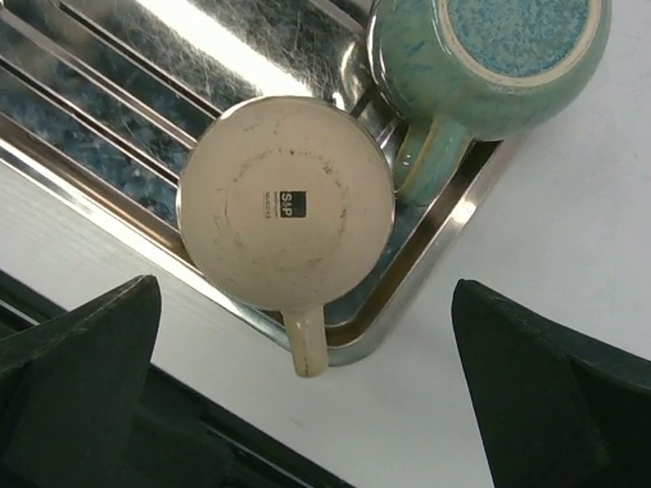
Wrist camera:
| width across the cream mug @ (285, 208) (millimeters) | 90 |
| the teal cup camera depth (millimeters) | 203 |
